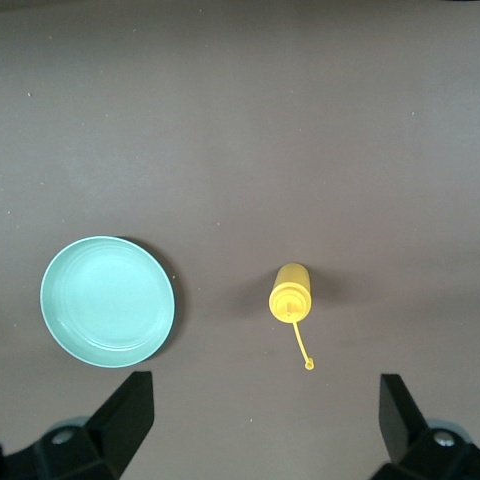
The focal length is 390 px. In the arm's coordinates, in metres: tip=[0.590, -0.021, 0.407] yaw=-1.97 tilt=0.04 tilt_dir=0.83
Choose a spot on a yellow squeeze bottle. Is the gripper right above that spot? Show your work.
Yellow squeeze bottle: at (292, 292)
Going straight down, the gripper lands at: (295, 253)
Error right in the image ~ 0.000 m
Error up in the image ~ -0.023 m
Image right, in the arm's axes = (cos(yaw), sin(yaw)) = (cos(-1.97), sin(-1.97)) = (-0.389, -0.921)
Image up, in the arm's axes = (-sin(yaw), cos(yaw)) = (0.921, -0.389)
Move = error right * image right + error up * image up = 0.000 * (-0.389, -0.921) + (-0.023) * (0.921, -0.389) = (-0.021, 0.009) m
New position = tip + move = (0.590, -0.021) + (-0.021, 0.009) = (0.569, -0.012) m
Distance to move = sqrt((-0.021)**2 + 0.009**2) = 0.023 m
Lined up (within 0.02 m)? 0.023 >= 0.02, so no
